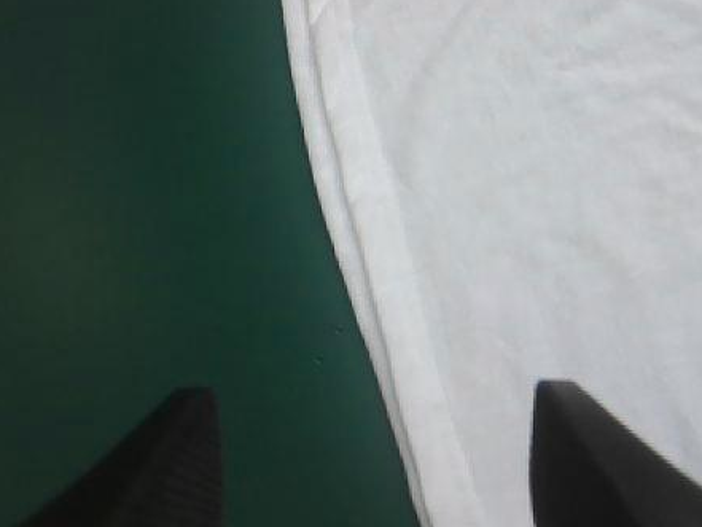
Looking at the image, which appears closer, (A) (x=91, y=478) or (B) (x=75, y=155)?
(A) (x=91, y=478)

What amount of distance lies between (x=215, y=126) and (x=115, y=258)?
2.77 inches

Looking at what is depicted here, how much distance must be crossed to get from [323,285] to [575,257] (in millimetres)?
96

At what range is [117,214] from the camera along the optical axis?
1.091ft

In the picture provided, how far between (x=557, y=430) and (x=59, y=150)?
0.984ft

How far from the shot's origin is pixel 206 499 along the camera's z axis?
0.112 metres

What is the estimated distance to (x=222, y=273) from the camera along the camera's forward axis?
0.316m

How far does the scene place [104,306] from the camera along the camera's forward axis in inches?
12.55

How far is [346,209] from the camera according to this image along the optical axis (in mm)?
319

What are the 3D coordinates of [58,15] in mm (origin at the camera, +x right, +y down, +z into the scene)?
(-140, -119, 378)

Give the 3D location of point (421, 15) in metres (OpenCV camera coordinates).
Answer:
(0.031, -0.110, 0.345)

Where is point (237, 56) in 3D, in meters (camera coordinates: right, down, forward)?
(-0.051, -0.094, 0.353)

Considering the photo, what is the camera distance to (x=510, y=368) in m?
0.284

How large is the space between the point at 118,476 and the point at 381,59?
27.6cm

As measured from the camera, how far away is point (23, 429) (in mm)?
307

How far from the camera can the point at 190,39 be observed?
1.182ft

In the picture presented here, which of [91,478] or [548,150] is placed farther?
[548,150]

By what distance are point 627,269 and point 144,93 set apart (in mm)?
219

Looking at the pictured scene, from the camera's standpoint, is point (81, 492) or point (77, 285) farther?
point (77, 285)

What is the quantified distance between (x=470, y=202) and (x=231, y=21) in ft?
0.473

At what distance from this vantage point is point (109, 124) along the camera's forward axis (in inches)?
13.76
